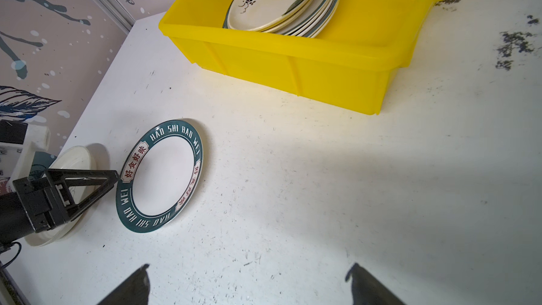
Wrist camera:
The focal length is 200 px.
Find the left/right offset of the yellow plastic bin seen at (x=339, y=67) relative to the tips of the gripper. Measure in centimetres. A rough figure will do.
Right by 9 centimetres
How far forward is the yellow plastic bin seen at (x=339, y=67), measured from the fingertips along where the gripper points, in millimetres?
About 148 millimetres
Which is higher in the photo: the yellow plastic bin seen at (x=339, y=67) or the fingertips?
The yellow plastic bin seen at (x=339, y=67)
